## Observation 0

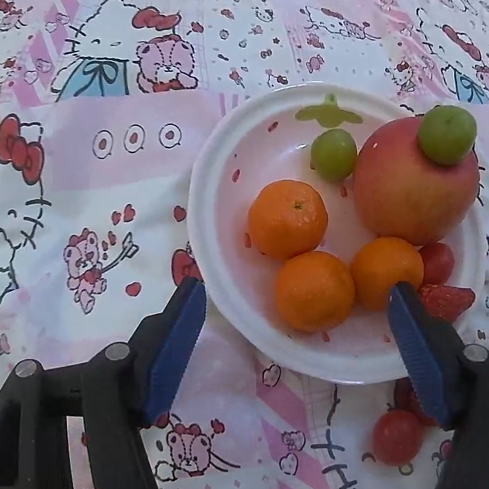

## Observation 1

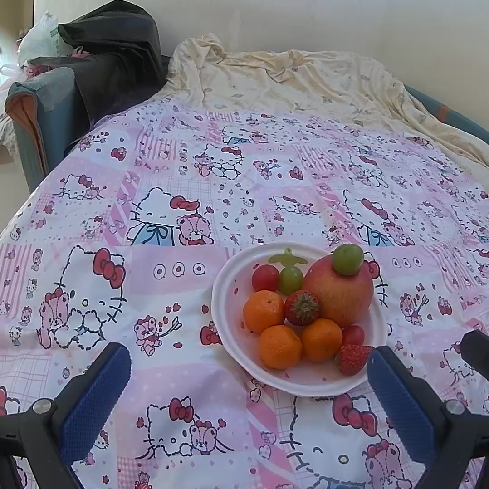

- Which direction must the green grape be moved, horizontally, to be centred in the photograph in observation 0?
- left
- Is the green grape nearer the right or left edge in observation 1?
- right
